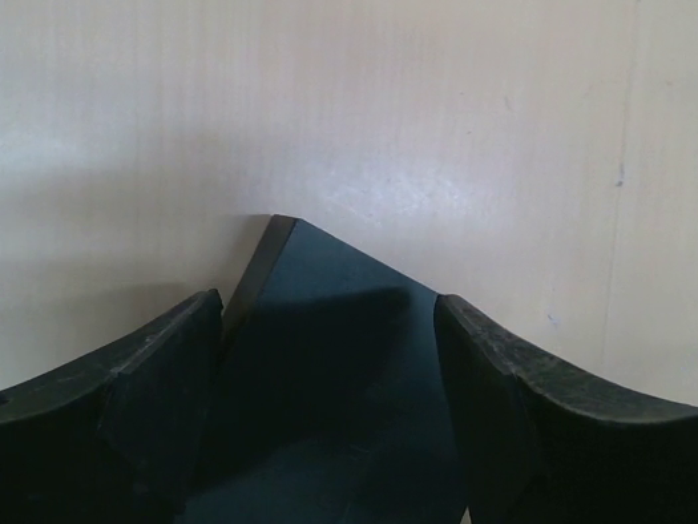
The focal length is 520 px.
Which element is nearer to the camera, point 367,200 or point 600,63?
point 367,200

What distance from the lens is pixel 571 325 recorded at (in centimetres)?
21.4

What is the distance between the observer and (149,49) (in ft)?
0.467

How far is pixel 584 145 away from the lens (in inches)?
8.10

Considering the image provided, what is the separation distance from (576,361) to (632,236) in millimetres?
59

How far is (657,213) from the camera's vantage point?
0.226m

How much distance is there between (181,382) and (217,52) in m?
0.094

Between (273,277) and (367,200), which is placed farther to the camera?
(367,200)

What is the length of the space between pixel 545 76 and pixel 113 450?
187mm

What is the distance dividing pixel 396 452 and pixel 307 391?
3.4 cm

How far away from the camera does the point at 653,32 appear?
21.3cm

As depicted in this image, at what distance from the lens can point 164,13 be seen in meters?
0.142

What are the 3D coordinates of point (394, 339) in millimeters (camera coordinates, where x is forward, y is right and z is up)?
(148, 13, -22)

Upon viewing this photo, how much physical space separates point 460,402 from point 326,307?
43 mm

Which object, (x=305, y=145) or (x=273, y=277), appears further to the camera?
(x=305, y=145)

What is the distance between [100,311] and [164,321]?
3.8 cm

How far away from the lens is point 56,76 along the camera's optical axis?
0.134 meters

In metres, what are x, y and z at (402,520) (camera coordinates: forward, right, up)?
(0.157, 0.016, -0.077)

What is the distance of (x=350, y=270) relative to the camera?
141mm

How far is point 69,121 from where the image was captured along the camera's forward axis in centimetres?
13.7

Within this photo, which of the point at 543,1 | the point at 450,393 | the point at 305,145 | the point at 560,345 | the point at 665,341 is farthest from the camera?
the point at 665,341

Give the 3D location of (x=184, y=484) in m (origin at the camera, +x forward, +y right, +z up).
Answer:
(0.117, -0.037, -0.050)

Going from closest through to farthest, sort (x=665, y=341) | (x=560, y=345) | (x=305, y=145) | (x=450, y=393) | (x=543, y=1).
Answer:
(x=450, y=393)
(x=305, y=145)
(x=543, y=1)
(x=560, y=345)
(x=665, y=341)
